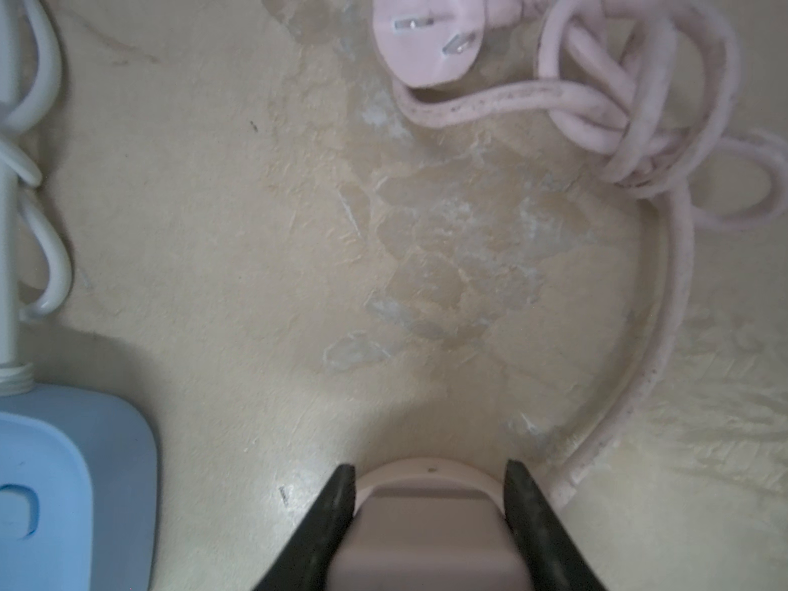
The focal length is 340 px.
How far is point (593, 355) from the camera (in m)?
0.131
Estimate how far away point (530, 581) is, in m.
0.067
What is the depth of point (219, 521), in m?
0.139
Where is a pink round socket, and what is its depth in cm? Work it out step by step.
Location: (428, 34)
Edge pixels: (375, 44), (480, 44)
Size in the image = 480 - 375 = 105 px
Actual size ≈ 3.4 cm
Distance = focal length · actual size / size in the image = 340 · 3.4 / 105 = 11.0 cm
